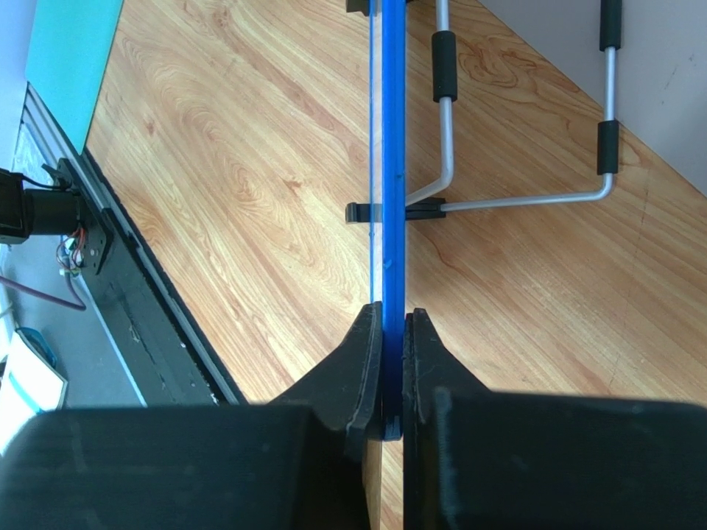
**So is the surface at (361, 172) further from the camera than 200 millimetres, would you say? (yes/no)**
yes

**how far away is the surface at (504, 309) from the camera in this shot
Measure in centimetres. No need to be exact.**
The camera is 29 centimetres from the surface at (504, 309).

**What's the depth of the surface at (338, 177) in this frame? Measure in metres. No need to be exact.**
Depth: 0.37 metres.

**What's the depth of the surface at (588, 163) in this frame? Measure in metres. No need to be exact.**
Approximately 0.25 metres.

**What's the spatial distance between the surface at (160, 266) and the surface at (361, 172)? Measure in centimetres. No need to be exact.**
Roughly 33 centimetres.

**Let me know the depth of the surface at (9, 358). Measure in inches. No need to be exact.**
Somewhere near 35 inches.

